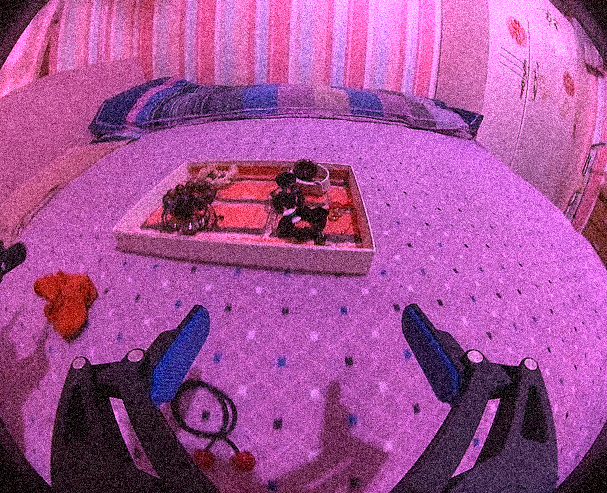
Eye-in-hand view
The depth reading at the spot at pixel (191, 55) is 1168 mm.
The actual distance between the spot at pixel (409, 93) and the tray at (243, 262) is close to 1836 mm.
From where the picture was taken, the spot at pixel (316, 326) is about 196 mm away.
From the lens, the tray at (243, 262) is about 247 mm away.
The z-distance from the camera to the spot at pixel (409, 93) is 1383 mm.
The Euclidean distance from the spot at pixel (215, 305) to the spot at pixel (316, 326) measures 97 mm.
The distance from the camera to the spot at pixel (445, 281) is 241 mm.
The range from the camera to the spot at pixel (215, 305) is 209 mm.
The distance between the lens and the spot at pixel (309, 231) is 284 mm.
